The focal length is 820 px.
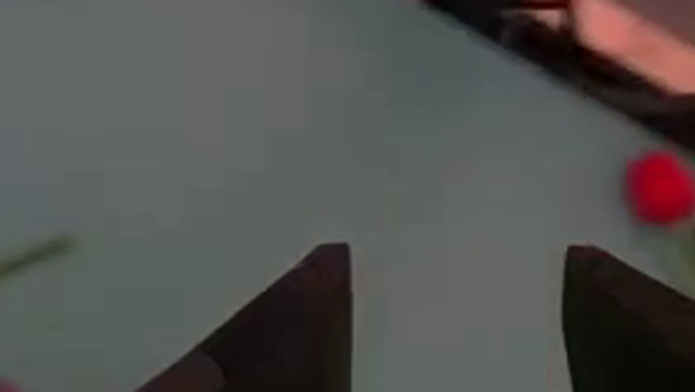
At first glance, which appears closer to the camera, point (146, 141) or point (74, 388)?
point (74, 388)

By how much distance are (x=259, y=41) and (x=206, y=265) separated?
15.2cm

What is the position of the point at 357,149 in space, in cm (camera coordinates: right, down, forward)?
(0.6, -2.5, 42.9)

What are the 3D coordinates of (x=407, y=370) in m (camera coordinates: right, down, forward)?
(0.027, 0.075, 0.357)

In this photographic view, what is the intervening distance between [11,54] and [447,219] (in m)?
0.227

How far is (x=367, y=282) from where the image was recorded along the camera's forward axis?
37.9 cm

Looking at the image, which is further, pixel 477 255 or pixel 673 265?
pixel 673 265

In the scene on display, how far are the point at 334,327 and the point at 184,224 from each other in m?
0.285

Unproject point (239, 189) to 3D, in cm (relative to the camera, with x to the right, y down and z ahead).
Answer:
(-5.0, -0.3, 38.5)

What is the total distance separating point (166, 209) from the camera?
0.363m

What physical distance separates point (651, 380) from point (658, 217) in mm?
424

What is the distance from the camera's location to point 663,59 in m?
0.612

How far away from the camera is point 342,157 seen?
16.64 inches

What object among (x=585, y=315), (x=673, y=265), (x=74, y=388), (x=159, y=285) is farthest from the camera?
(x=673, y=265)

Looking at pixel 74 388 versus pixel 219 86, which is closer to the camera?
pixel 74 388

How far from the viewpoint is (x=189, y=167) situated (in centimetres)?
38.3

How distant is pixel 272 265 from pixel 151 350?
68 millimetres

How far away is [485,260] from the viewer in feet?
1.353

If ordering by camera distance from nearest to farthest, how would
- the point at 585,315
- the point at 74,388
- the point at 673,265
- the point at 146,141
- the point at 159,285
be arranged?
the point at 585,315, the point at 74,388, the point at 159,285, the point at 146,141, the point at 673,265

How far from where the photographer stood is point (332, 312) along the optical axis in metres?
0.086

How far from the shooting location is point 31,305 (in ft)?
1.037

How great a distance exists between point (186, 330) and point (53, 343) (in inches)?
1.96

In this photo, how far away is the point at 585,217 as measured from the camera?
18.16 inches
